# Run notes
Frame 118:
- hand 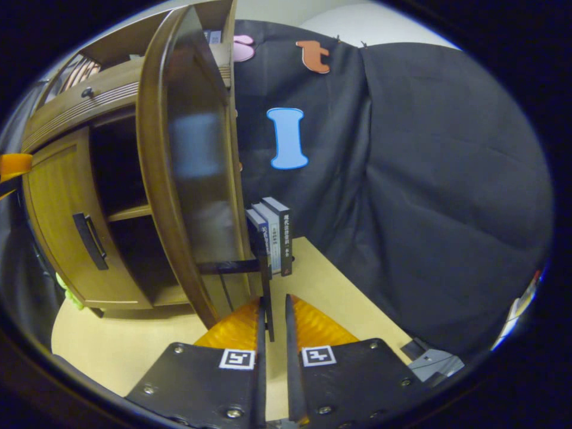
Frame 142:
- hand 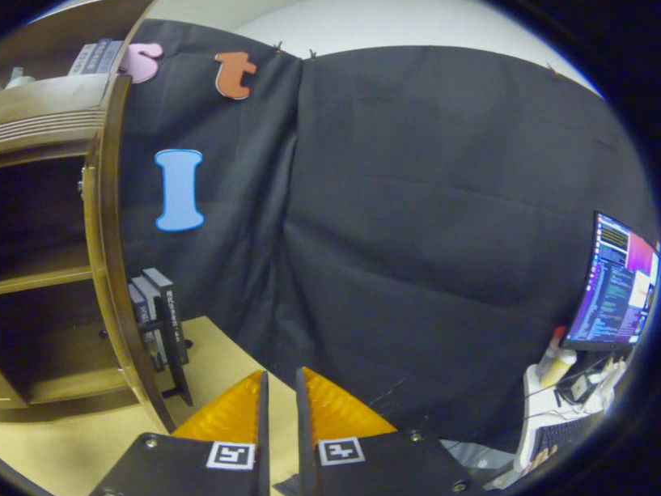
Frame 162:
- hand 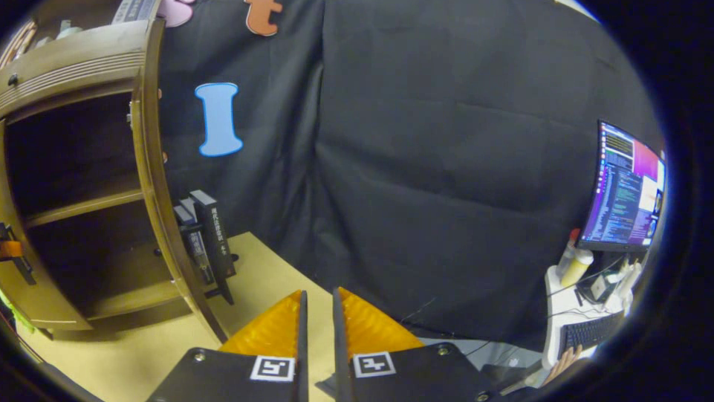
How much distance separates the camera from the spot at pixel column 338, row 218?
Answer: Estimated at 41.6 inches.
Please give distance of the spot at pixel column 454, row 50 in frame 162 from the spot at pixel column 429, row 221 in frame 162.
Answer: Around 24.8 inches.
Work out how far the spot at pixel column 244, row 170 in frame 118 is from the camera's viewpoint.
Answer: The camera is 27.9 inches from the spot at pixel column 244, row 170 in frame 118.
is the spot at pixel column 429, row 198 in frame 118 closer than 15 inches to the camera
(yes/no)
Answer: No.
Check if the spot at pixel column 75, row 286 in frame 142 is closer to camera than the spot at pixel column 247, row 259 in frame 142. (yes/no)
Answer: Yes.
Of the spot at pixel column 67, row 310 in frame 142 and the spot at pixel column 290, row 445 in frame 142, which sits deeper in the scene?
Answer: The spot at pixel column 67, row 310 in frame 142, by depth.
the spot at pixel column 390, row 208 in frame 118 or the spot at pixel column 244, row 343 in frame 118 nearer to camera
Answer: The nearer one is the spot at pixel column 244, row 343 in frame 118.
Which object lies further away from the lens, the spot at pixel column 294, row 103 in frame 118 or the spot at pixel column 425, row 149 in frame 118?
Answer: The spot at pixel column 294, row 103 in frame 118 is further.
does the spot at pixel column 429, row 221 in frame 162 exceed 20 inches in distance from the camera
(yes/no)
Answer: Yes.
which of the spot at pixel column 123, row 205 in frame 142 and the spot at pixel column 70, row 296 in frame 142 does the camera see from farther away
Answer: It would be the spot at pixel column 123, row 205 in frame 142.
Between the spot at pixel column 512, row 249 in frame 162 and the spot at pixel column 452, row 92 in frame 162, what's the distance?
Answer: approx 22.2 inches
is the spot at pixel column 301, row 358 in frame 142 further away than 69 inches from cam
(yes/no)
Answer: No.
